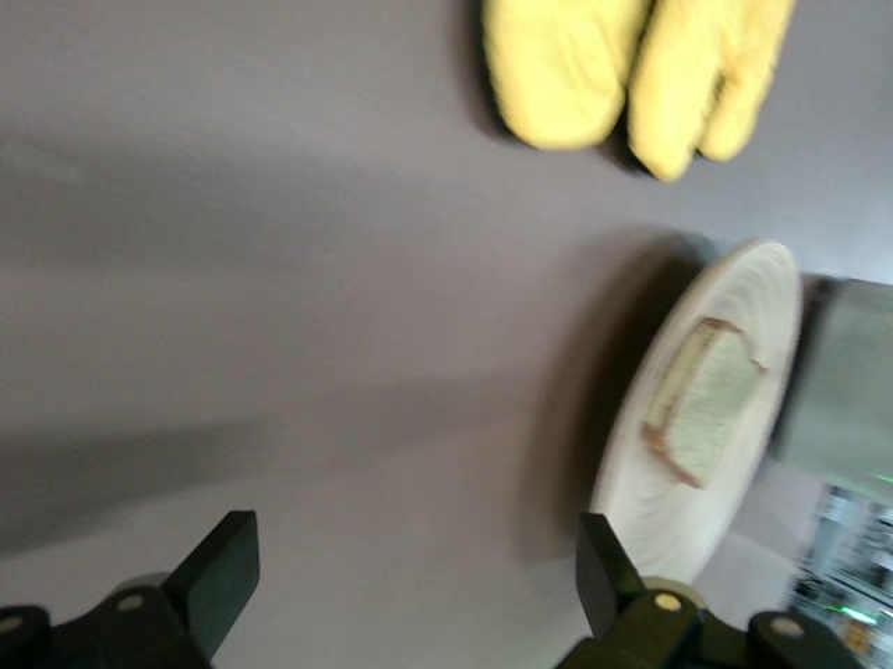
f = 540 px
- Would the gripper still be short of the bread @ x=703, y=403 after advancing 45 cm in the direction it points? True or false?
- false
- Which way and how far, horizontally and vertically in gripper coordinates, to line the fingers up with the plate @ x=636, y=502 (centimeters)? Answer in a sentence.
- Move the gripper 13.3 cm to the right and 6.2 cm down.
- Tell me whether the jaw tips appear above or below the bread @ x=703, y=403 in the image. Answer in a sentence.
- In the image, the jaw tips are below the bread @ x=703, y=403.
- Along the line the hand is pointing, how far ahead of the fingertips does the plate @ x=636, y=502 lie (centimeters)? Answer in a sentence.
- The forward distance from the fingertips along the approach axis to the plate @ x=636, y=502 is 18.8 cm.
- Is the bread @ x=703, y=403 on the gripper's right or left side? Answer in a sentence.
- With respect to the fingers, the bread @ x=703, y=403 is located on the right.
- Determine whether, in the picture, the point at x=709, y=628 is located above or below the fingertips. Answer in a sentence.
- In the picture, the point at x=709, y=628 is below the fingertips.
